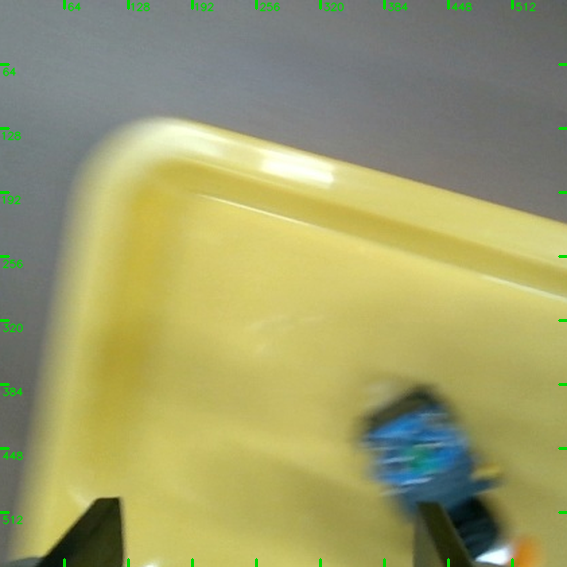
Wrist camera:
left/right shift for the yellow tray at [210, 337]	3 cm to the left
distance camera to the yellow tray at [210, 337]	23 cm
